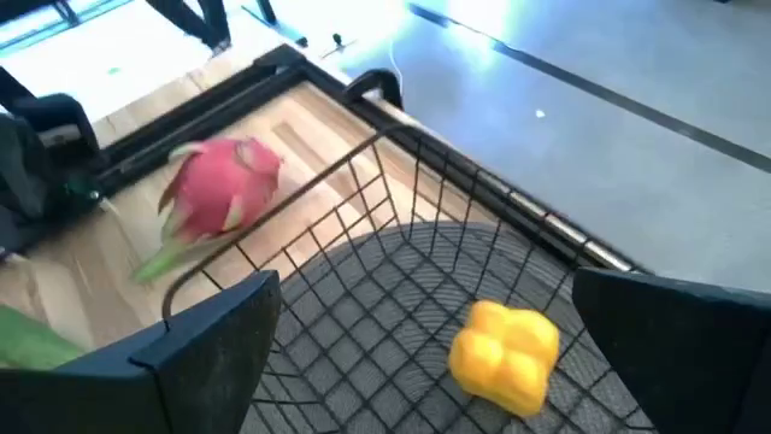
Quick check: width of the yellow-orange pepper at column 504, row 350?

0.064 m

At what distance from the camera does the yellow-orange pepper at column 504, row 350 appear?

0.253 m

